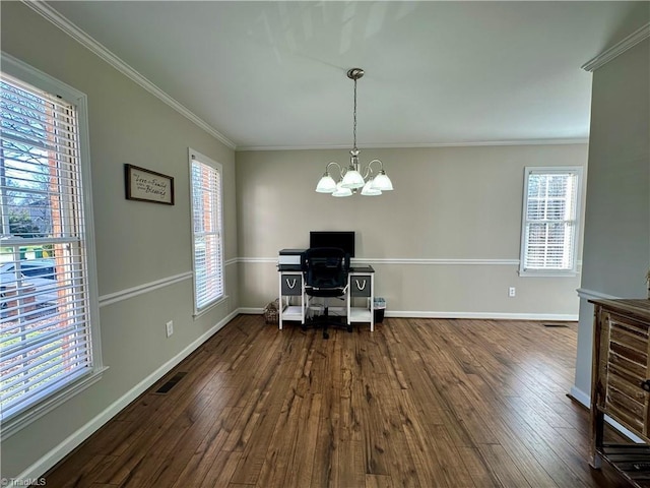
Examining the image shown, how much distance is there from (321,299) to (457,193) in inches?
98.3

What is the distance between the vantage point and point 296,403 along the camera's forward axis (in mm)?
2057

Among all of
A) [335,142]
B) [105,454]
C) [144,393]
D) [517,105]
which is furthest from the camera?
[335,142]

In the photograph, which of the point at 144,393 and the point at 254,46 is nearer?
the point at 254,46

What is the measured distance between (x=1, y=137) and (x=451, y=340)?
398cm

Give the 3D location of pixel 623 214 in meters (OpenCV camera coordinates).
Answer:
(1.98, -0.20, 1.79)

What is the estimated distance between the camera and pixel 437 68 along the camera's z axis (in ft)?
6.53

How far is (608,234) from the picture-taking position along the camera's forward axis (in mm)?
1889

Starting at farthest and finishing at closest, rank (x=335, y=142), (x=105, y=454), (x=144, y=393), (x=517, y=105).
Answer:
(x=335, y=142)
(x=517, y=105)
(x=144, y=393)
(x=105, y=454)

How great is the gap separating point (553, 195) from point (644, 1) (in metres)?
2.86

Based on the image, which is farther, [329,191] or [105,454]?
[329,191]

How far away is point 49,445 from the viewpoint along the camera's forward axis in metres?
1.49

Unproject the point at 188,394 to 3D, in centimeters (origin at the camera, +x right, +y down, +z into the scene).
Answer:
(-110, 121, 217)

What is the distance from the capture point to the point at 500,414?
76.7 inches

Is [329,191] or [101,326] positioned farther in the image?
[329,191]

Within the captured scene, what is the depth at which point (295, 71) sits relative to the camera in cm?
202

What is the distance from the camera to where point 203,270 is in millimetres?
3211

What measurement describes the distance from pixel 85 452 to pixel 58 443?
6.1 inches

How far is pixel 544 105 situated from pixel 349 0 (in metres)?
2.38

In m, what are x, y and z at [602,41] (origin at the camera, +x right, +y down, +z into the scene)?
(1.76, -1.29, 1.71)

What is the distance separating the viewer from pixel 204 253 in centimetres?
324

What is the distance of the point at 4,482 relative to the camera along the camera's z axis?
129cm

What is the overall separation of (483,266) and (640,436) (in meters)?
2.83
